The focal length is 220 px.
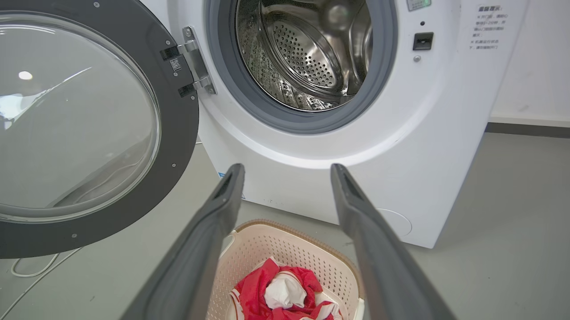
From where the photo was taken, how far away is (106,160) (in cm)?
39.7

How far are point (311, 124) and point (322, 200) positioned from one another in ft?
0.692

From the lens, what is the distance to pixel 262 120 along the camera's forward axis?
19.58 inches

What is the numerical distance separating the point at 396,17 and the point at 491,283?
22.81 inches

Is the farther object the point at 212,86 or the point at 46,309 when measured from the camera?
the point at 46,309

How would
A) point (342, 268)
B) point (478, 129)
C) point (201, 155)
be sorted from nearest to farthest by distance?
point (478, 129) < point (342, 268) < point (201, 155)

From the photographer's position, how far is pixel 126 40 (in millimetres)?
353

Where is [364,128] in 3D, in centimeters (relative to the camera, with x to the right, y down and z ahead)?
(14.9, -5.5, 40.3)

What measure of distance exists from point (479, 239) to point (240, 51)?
2.416 feet

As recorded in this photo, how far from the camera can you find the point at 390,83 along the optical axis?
1.111 feet

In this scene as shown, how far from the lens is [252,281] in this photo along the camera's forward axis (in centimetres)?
46.3

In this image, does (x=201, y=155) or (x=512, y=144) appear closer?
(x=512, y=144)

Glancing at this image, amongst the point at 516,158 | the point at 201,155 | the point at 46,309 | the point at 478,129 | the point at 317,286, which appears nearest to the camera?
the point at 478,129

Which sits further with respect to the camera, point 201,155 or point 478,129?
point 201,155

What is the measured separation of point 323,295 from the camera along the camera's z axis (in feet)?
1.600

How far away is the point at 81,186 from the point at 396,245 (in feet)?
1.667

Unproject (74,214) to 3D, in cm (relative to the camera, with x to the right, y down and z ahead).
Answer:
(-38.2, 10.3, 38.9)

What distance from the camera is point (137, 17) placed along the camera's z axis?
0.353 m

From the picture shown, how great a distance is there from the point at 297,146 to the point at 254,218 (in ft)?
1.068

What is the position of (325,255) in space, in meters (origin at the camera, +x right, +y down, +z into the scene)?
(0.086, 0.197, 0.442)

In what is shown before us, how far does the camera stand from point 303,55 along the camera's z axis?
2.423ft

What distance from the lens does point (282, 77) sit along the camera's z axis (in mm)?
760

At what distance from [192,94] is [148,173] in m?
0.189
